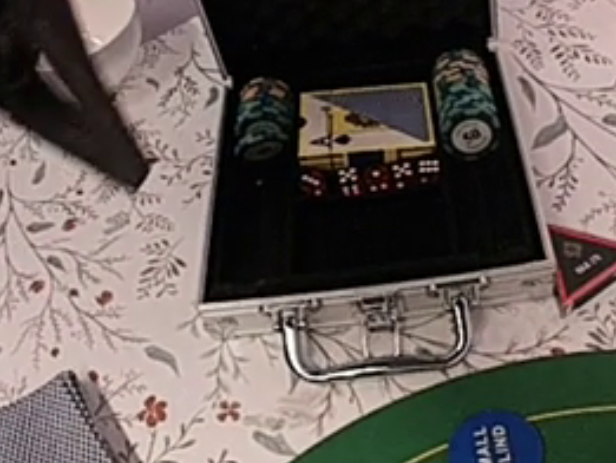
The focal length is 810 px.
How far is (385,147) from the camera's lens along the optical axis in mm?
522

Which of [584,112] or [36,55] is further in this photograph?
[584,112]

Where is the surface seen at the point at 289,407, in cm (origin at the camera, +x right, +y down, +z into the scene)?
(-1.1, 9.7, 44.1)

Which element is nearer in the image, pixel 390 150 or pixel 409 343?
pixel 409 343

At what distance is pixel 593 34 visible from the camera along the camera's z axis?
0.600m

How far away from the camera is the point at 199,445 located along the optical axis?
0.435 meters

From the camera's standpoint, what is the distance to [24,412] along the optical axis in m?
0.438

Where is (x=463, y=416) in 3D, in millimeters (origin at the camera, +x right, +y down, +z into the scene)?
(80, 98, 412)

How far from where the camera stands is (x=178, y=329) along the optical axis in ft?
1.611

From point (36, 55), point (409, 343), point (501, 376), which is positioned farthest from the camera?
point (409, 343)

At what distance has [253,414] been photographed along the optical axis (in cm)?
44.2

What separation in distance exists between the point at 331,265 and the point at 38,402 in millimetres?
193

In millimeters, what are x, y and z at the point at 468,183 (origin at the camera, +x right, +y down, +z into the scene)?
(103, -31, 509)

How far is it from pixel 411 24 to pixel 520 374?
0.882ft

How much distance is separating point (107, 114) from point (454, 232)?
0.279 m

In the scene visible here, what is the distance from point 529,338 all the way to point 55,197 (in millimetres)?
364

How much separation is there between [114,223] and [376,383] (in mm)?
232

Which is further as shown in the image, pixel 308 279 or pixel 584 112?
pixel 584 112

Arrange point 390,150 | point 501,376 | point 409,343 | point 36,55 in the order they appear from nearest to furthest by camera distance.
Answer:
point 36,55 < point 501,376 < point 409,343 < point 390,150

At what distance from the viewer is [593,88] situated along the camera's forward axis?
55.9cm

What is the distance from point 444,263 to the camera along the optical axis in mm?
436

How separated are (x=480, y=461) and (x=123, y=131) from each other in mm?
250

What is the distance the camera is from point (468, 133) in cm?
51.5
